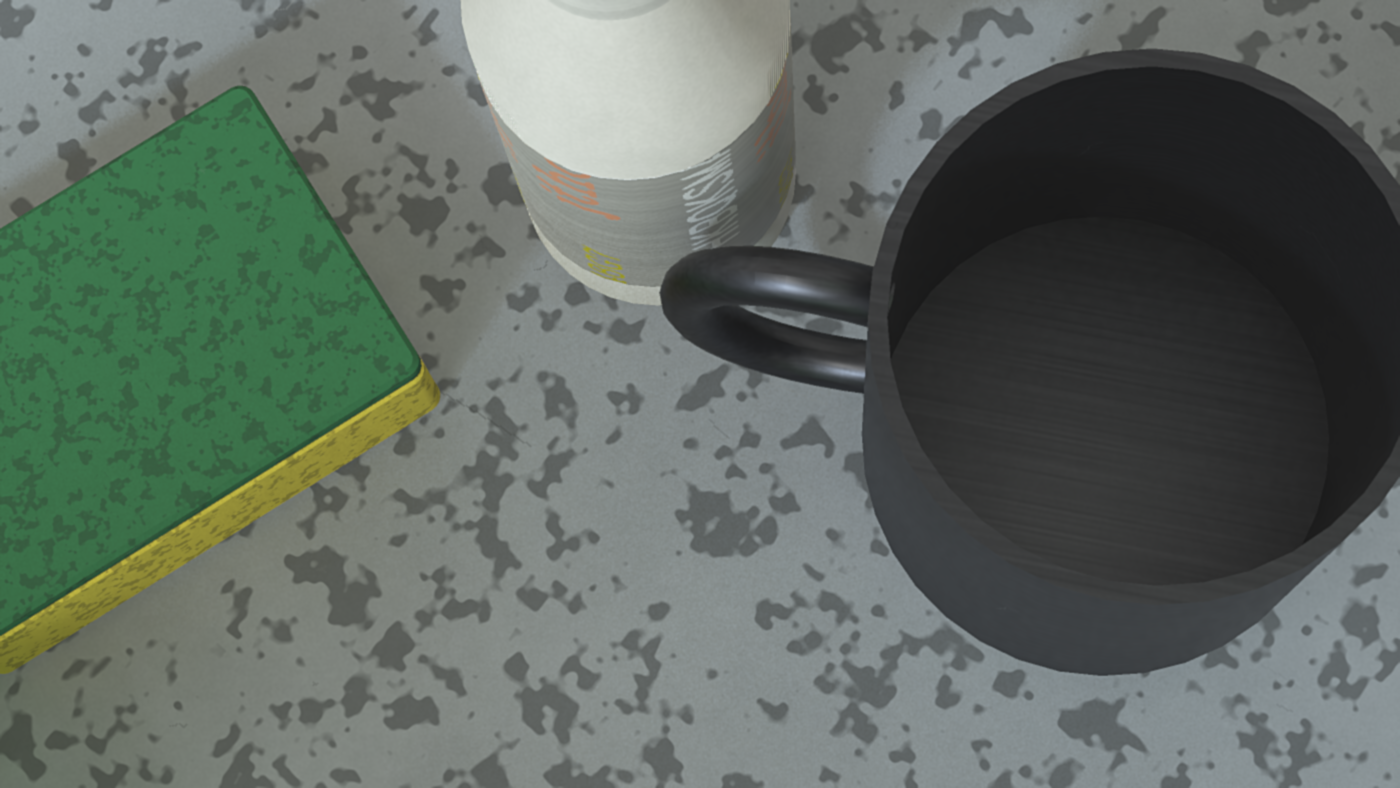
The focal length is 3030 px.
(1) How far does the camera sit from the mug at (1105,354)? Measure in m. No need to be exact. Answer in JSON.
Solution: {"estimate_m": 0.57}
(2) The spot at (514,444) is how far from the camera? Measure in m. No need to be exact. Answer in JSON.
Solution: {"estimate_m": 0.57}
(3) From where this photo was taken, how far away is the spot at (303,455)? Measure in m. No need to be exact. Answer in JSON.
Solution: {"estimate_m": 0.55}
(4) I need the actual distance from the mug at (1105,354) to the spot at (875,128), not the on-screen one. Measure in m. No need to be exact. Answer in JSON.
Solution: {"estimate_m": 0.06}
